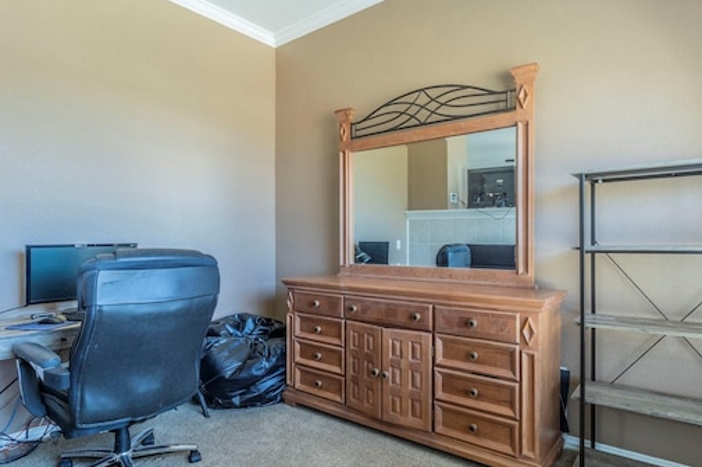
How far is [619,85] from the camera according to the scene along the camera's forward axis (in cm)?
207

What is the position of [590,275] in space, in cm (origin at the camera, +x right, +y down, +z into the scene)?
(131, 23, 213)

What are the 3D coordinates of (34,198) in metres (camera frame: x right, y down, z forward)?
(-1.89, -0.21, 2.66)

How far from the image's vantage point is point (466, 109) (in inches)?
103

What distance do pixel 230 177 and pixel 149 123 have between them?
732 mm

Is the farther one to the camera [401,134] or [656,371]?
[401,134]

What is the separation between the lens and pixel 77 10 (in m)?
2.86

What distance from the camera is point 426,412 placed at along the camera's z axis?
2.18 meters

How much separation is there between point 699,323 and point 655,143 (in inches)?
35.5

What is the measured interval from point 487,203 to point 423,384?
3.69 ft

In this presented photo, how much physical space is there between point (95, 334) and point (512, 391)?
1831 millimetres

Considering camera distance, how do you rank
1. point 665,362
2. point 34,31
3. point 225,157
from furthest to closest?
point 225,157, point 34,31, point 665,362

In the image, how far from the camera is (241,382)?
2.83 m

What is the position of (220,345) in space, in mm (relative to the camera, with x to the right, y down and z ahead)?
(-894, 780, 2927)

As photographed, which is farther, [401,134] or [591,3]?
[401,134]

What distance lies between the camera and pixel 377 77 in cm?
316

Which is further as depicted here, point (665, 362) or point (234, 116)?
point (234, 116)

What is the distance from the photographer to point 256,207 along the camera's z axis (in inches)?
152

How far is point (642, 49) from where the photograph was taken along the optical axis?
200 cm

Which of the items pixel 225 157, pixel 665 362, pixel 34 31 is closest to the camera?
pixel 665 362

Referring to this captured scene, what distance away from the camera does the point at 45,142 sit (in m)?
2.72

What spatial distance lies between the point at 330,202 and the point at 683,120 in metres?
2.44
